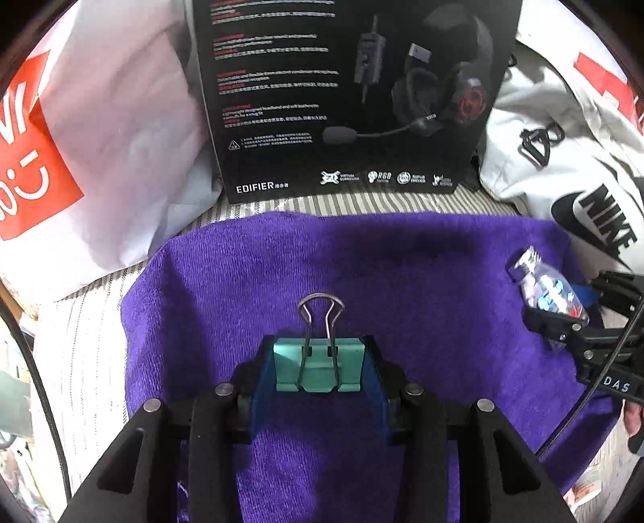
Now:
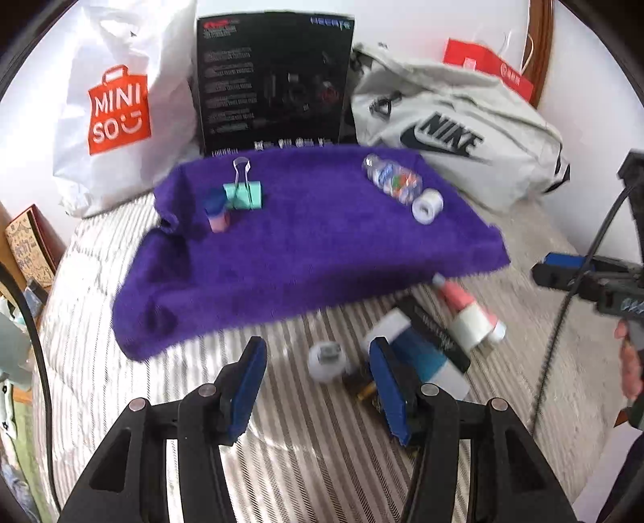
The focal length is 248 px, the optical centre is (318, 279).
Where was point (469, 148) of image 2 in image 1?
[621, 247]
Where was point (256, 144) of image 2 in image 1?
[327, 177]
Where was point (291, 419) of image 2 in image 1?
out of view
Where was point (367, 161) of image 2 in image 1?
[528, 265]
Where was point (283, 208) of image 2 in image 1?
hidden
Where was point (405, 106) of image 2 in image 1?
[567, 156]
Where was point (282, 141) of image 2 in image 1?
[375, 175]
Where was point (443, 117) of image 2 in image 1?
[609, 194]
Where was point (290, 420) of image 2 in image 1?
out of view
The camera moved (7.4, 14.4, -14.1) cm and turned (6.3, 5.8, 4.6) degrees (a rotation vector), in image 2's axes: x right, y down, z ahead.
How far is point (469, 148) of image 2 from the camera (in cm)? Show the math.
Match in image 1: (621, 247)
Lens distortion: too large to triangulate
Depth ≈ 26.7 cm
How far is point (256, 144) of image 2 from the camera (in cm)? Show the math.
Match in image 1: (327, 177)
Lens distortion: too large to triangulate
Depth ≈ 32.1 cm
